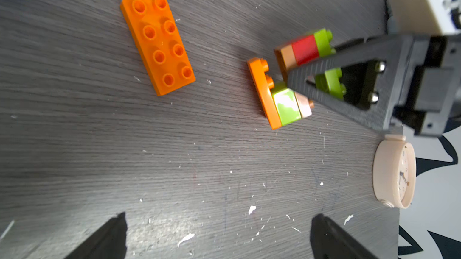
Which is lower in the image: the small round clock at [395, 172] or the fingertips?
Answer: The fingertips are lower in the image.
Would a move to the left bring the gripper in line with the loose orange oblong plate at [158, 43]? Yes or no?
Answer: yes
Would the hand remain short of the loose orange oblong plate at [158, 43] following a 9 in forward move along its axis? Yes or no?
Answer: no
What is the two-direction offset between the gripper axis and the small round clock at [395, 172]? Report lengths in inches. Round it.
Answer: The alignment correction needed for the small round clock at [395, 172] in the gripper frame is 13 in right and 6 in down.
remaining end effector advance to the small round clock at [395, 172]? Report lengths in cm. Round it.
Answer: Roughly 22 cm ahead of the tips.
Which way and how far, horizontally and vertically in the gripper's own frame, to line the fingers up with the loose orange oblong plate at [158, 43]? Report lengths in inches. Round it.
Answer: The gripper should go 2 in left and 3 in up.
